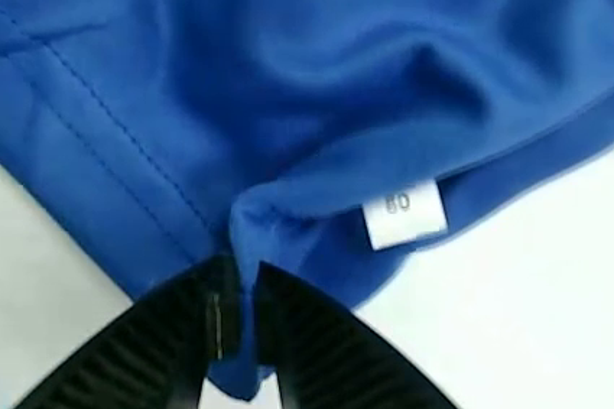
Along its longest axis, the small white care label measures 15mm.
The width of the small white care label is 10mm.
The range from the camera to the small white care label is 127mm.
